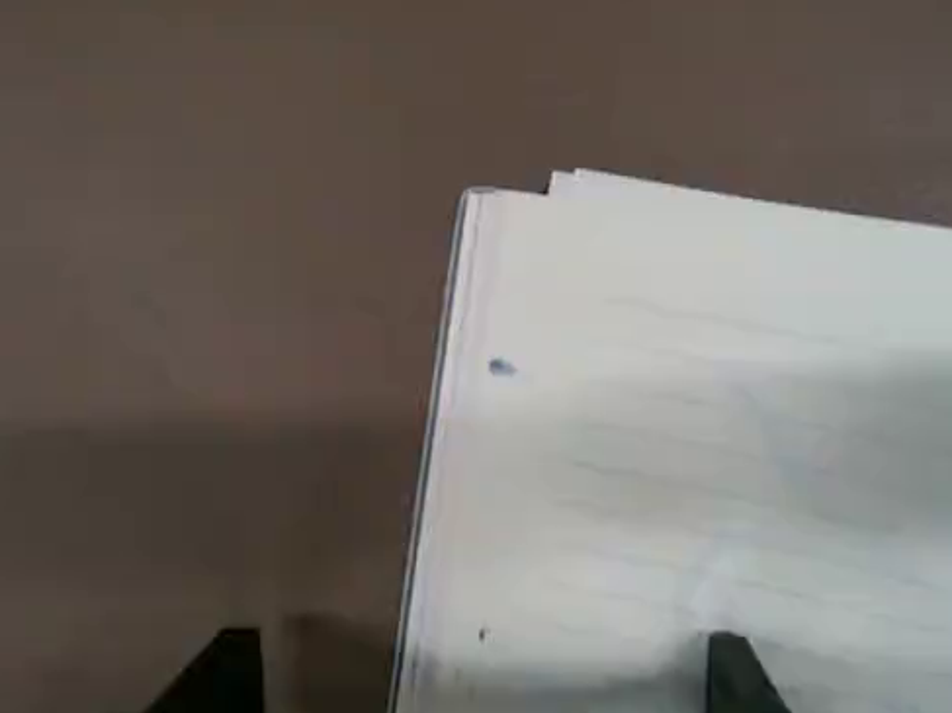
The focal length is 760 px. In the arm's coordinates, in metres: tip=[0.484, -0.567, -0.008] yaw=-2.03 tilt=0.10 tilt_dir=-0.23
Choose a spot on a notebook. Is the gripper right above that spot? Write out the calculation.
Notebook: at (845, 440)
Where the gripper would land: (489, 643)
Error right in the picture ≈ 0.068 m
Error up in the picture ≈ 0.044 m
Picture right, in the arm's axes = (cos(yaw), sin(yaw)) = (cos(-2.03), sin(-2.03)) = (-0.443, -0.896)
Picture up, in the arm's axes = (-sin(yaw), cos(yaw)) = (0.896, -0.443)
Move = error right * picture right + error up * picture up = 0.068 * (-0.443, -0.896) + 0.044 * (0.896, -0.443) = (0.009, -0.080) m
Target = tip + move = (0.484, -0.567) + (0.009, -0.080) = (0.493, -0.647) m
Distance to move = sqrt(0.009^2 + (-0.080)^2) = 0.081 m
Lined up (within 0.02 m)? 0.081 >= 0.02, so no
